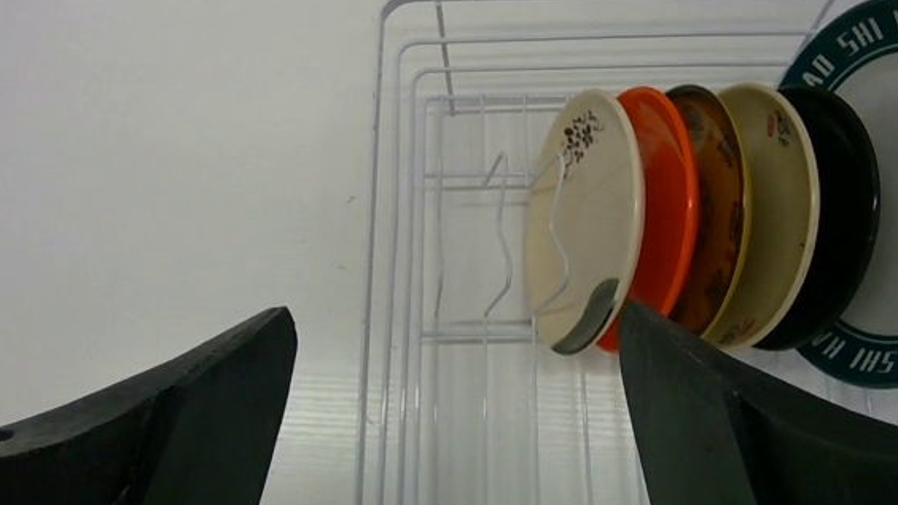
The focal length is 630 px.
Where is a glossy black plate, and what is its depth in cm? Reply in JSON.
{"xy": [844, 152], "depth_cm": 30.2}
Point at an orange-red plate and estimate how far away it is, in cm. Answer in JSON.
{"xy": [667, 153], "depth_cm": 31.5}
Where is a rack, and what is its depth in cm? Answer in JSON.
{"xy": [500, 496], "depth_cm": 38.5}
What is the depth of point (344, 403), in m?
0.406
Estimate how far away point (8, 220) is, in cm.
45.3
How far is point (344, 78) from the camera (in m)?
0.484
